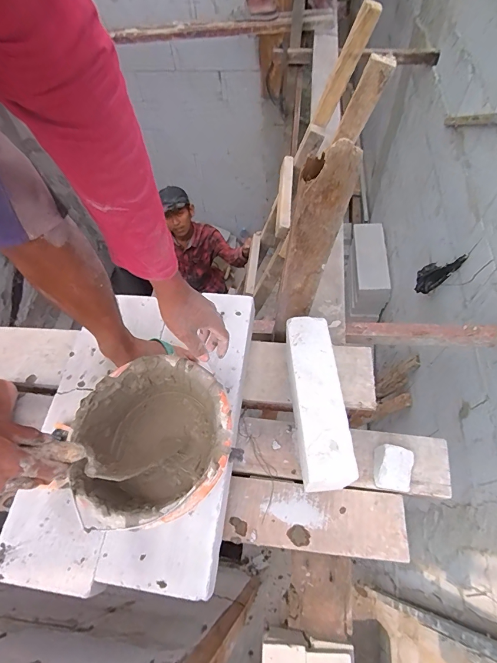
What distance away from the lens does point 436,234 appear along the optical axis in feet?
5.46

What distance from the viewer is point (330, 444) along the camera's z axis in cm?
55.1

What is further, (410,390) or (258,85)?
(258,85)

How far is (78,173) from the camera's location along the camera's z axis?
33.9 cm

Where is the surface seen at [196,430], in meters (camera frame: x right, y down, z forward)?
(-0.091, 0.173, 0.622)

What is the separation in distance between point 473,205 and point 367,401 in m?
1.02

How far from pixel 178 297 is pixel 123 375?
0.19 meters

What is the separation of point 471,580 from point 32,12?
157.7cm

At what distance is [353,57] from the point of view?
1.00m

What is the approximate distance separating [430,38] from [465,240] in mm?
1206

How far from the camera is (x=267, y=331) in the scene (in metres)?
1.03

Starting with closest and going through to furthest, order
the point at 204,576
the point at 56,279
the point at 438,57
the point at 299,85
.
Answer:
the point at 56,279, the point at 204,576, the point at 438,57, the point at 299,85

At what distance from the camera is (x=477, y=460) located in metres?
1.15

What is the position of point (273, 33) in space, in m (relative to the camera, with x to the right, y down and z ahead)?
(0.132, -1.574, 1.870)

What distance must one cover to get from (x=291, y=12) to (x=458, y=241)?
1.41 metres

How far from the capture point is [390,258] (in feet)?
7.68

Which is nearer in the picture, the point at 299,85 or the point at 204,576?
the point at 204,576

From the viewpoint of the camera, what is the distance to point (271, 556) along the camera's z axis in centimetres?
229.1

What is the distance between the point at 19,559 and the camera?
623 millimetres

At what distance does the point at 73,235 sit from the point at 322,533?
0.67 meters

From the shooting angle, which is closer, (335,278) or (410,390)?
(335,278)

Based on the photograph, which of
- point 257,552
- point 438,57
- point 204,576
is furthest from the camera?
point 257,552

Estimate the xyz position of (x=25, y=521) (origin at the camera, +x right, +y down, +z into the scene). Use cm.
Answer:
(-41.5, 35.4, 65.9)
